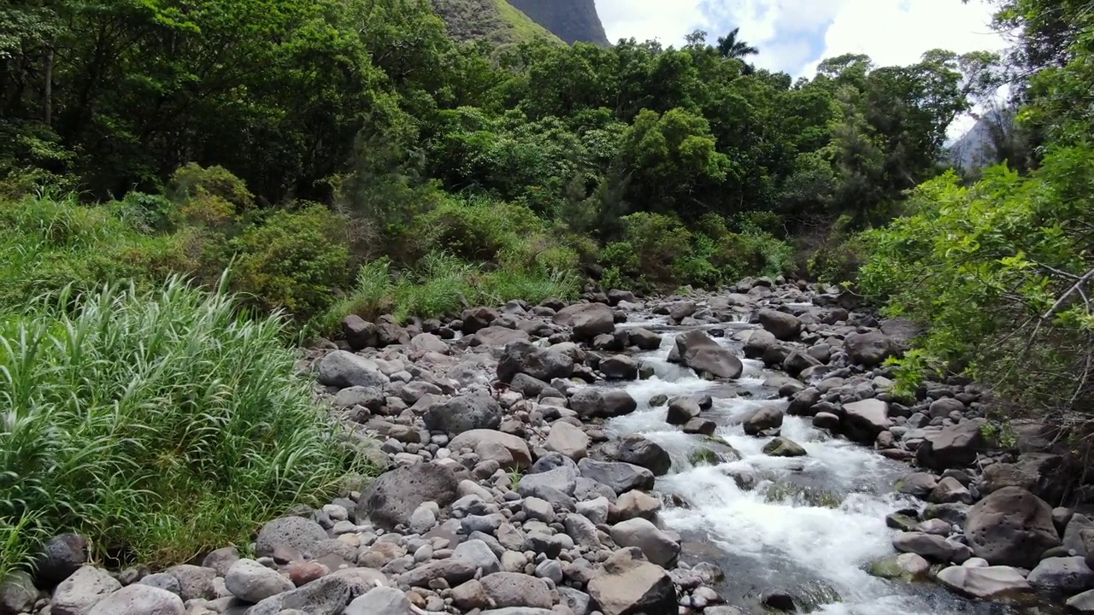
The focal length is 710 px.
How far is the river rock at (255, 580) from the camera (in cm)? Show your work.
Edges: (233, 562), (291, 589)
Physical size ≈ 34.2 cm
Size in the image = √((291 − 233)² + (589 − 562)²) = 64 px
Distance = focal length × physical size / size in the image = 710 × 34.2 / 64 = 379.4 cm
